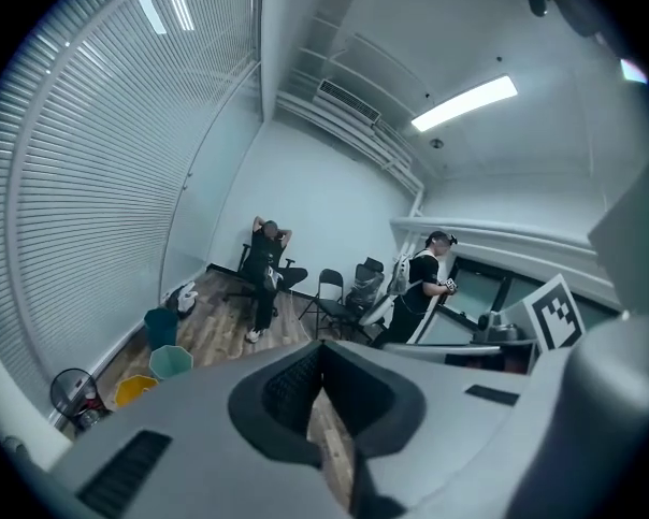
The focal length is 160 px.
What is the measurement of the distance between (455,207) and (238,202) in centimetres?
332.7

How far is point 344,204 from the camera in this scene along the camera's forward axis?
259.4 centimetres

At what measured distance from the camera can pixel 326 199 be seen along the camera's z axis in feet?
8.173

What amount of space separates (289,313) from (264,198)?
5.545 ft

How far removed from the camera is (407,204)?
2.984 metres

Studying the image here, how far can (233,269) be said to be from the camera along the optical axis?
2.325m

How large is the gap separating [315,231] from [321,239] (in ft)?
0.533

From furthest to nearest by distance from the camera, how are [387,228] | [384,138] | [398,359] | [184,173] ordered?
[387,228] > [384,138] > [184,173] > [398,359]

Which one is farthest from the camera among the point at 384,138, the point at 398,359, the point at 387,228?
the point at 387,228

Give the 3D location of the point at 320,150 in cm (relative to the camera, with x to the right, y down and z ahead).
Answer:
(-5.7, -173.7, 230.5)

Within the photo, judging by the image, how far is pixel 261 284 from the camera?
4.716 feet

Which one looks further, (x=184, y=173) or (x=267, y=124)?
(x=267, y=124)

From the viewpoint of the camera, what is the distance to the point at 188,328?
1.047 meters

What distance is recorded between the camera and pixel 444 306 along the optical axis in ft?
7.191

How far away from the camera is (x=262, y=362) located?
2.76 inches

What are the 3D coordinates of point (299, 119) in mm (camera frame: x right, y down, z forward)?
(-397, -2235, 2099)

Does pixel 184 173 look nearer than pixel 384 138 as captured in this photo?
Yes

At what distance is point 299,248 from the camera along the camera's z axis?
99.29 inches

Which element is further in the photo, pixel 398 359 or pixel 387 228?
pixel 387 228

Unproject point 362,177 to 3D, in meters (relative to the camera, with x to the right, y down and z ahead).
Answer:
(0.661, -1.420, 2.597)

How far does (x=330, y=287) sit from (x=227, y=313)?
1.676 metres

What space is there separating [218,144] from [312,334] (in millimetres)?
2230

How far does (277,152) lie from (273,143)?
0.510 feet
